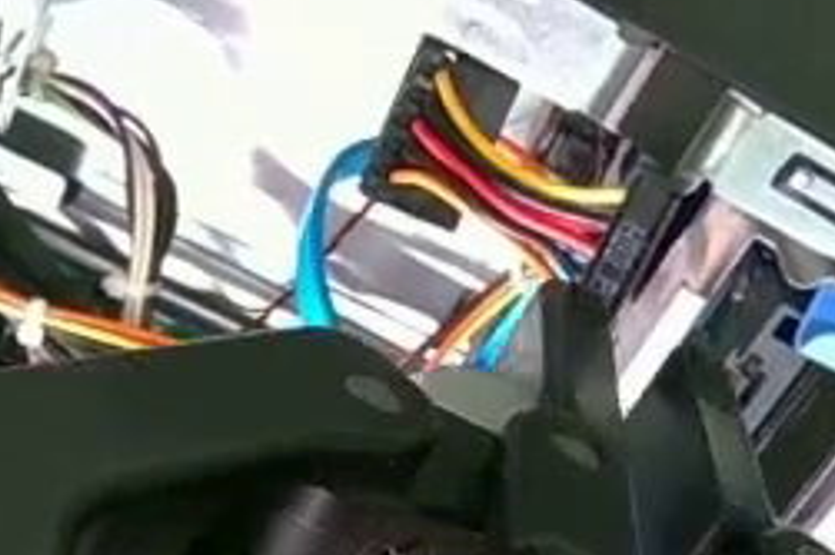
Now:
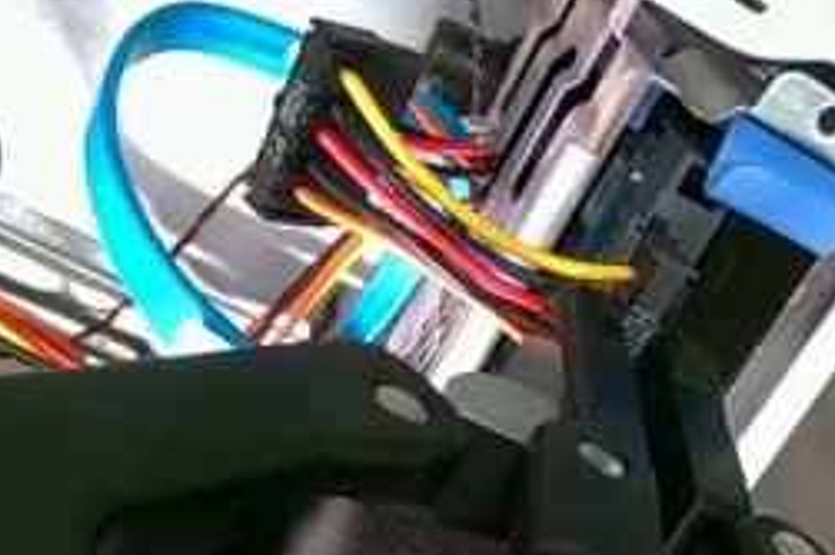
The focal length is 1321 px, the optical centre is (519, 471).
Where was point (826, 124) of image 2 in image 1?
out of view
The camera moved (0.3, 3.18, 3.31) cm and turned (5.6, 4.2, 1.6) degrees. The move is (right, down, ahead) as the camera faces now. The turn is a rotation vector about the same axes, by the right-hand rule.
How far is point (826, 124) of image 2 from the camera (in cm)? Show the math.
In image 1: out of view, so can't triangulate
Estimated depth ≈ 15.1 cm
